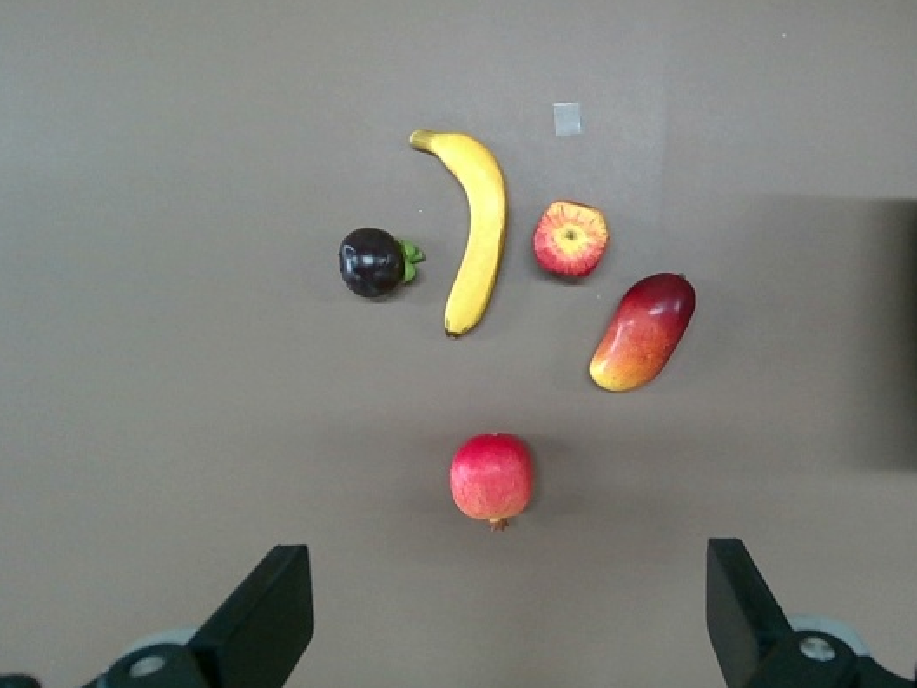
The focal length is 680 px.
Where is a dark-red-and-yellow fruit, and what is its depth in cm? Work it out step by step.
Position in the image: (657, 308)
Edge pixels: (613, 389), (675, 275)
Size in the image = sqrt((675 - 613)**2 + (389 - 275)**2) = 130 px
True size ~ 11.6 cm
Distance = focal length * true size / size in the image = 680 * 11.6 / 130 = 60.7 cm
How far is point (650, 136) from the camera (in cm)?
62.9
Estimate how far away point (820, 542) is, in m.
0.655
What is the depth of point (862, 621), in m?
0.661
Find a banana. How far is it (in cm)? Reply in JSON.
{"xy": [459, 152], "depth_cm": 60.3}
